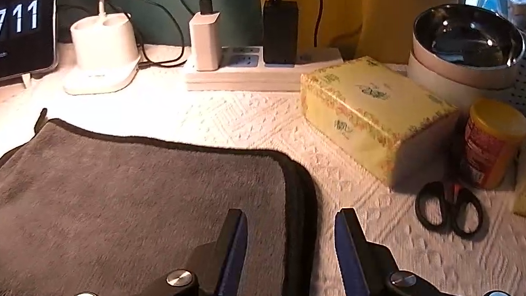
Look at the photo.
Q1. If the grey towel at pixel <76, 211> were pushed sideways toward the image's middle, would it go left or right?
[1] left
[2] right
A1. [2] right

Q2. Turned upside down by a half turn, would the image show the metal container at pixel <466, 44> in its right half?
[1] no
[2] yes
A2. [1] no

